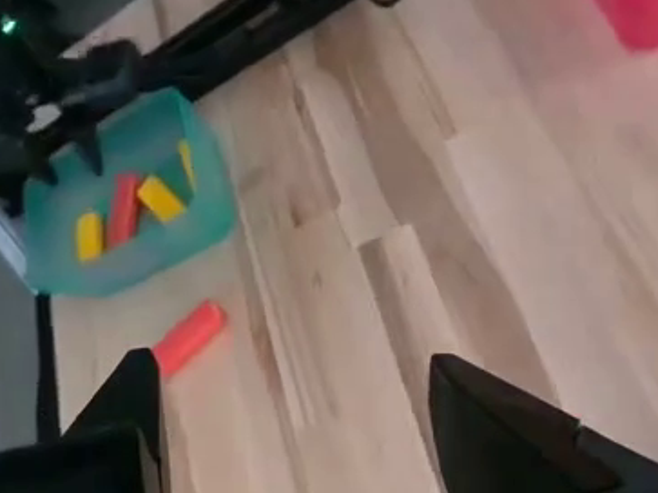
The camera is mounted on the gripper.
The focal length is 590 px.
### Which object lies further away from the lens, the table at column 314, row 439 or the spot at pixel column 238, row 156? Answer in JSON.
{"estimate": "spot at pixel column 238, row 156"}

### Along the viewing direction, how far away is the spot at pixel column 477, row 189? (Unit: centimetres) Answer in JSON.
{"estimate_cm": 41.8}

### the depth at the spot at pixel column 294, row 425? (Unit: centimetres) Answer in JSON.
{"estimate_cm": 41.8}

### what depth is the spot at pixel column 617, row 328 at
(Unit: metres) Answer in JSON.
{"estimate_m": 0.350}

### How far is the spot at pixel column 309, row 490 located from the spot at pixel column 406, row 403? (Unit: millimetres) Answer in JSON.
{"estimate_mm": 92}

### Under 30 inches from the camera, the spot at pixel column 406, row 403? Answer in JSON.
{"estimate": true}

